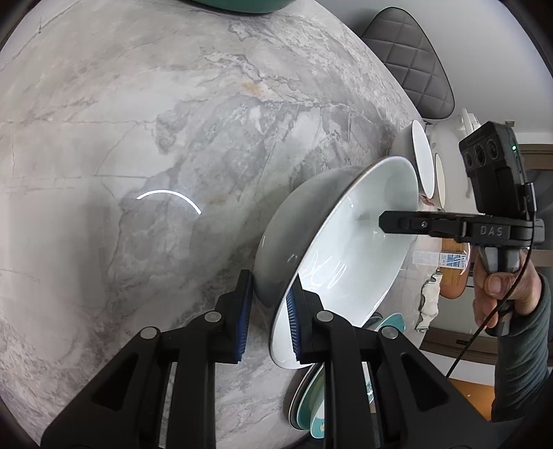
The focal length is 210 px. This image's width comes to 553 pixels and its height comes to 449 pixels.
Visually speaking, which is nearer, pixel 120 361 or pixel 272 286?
pixel 120 361

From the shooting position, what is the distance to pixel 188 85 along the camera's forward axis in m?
0.13

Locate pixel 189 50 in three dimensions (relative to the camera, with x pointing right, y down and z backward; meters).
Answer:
(-0.068, -0.143, -0.122)

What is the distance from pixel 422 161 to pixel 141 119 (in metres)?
0.38

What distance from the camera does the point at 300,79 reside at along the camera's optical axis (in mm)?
192

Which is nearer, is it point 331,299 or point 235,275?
point 235,275

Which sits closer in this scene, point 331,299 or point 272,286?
point 272,286

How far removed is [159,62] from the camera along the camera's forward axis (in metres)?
0.11

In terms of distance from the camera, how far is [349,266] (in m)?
0.19

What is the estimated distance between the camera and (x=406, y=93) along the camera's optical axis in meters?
0.61

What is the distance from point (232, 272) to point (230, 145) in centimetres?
9.2

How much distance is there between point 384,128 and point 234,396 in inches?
16.88

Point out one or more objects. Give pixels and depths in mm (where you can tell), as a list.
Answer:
- small bottle (443, 259)
- glossy white bowl (349, 249): 190 mm
- marbled grey counter (138, 121): 108 mm
- teal bowl (238, 5)

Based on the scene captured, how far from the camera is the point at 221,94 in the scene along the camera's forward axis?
0.466 feet

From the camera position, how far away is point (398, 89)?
15.52 inches

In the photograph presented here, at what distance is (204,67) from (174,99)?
4.2 cm

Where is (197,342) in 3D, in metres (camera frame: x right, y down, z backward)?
(-0.026, 0.040, -0.063)

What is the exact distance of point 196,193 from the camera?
0.13m
